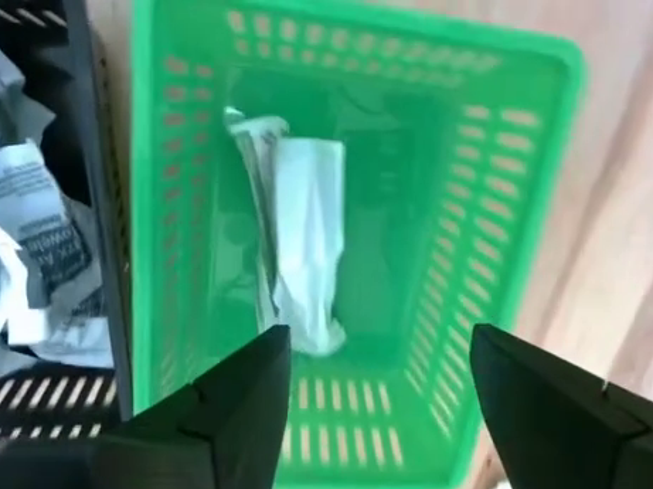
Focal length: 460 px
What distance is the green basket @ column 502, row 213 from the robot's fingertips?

Looks like 62 millimetres.

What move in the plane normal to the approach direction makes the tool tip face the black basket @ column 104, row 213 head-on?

The offset is 70 millimetres left and 27 millimetres up.

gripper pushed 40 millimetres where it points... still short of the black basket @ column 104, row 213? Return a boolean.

false

